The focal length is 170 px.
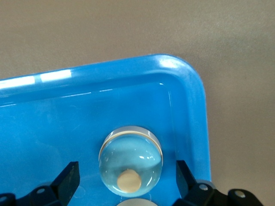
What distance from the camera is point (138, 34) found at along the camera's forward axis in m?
0.153

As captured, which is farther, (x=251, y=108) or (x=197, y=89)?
(x=251, y=108)

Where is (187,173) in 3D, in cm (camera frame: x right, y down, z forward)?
(3.7, 5.2, 12.4)

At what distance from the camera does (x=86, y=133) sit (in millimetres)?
171

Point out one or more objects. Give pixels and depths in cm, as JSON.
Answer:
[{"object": "tray floor", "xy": [51, 128], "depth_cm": 17.0}, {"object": "blue bell", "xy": [131, 161], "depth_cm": 13.9}]

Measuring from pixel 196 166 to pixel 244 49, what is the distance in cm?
11.6

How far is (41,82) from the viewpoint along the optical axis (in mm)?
128

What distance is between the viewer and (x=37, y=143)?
17.4cm

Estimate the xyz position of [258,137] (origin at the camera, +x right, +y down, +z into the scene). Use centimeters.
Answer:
(12.5, 3.6, 17.1)

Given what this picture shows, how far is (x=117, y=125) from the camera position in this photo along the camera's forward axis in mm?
169

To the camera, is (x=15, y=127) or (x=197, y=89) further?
(x=15, y=127)

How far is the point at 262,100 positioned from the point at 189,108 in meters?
0.086

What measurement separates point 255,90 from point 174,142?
3.72 inches

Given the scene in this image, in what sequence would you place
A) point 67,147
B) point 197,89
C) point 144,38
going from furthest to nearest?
point 67,147 > point 144,38 > point 197,89

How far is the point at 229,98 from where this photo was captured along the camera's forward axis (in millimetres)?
163

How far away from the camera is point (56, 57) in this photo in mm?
159

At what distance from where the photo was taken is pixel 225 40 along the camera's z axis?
6.00 inches

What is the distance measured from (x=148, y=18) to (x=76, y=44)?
0.071 m
